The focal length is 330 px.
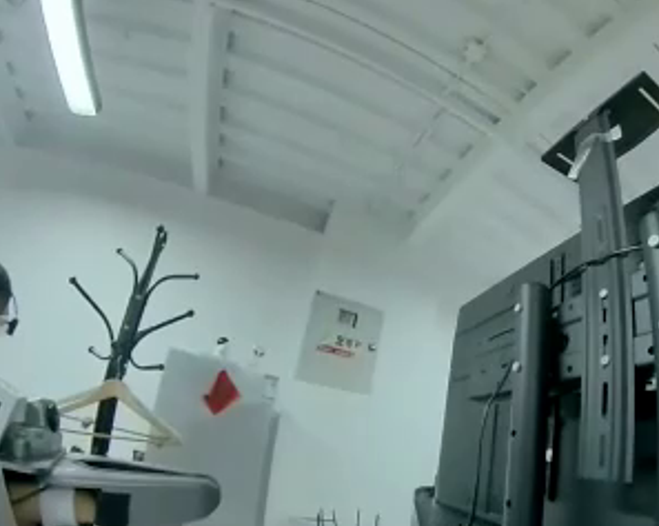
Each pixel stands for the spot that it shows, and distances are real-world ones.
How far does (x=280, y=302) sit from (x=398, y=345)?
0.818 m

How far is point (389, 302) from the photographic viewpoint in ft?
7.590

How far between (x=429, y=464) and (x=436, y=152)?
2016 millimetres

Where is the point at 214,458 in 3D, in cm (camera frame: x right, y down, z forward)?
(-55.3, 78.4, 133.5)

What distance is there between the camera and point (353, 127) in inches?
80.99

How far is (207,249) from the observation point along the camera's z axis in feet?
7.745

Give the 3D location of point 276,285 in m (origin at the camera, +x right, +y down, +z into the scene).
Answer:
(-0.348, 0.138, 2.322)

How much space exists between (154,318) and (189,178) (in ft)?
3.331

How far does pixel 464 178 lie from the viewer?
1896mm

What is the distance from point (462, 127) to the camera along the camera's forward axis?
5.939 feet

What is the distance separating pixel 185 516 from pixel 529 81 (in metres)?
1.921

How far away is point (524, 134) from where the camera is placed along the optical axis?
149.6 cm

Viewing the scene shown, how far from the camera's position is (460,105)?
169.1cm

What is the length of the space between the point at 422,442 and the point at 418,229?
150.1 cm

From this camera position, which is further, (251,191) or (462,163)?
(251,191)

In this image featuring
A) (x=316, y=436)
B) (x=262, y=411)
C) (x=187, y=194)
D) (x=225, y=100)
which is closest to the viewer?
(x=262, y=411)

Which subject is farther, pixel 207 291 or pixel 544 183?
pixel 207 291

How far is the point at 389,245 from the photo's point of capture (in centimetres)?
253.0

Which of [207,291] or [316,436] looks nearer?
[316,436]

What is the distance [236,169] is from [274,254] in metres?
0.698

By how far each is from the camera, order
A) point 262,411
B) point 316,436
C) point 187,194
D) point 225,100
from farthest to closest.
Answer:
point 187,194
point 225,100
point 316,436
point 262,411

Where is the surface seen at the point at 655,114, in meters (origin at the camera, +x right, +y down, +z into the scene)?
(0.501, -0.310, 0.402)

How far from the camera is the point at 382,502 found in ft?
5.527
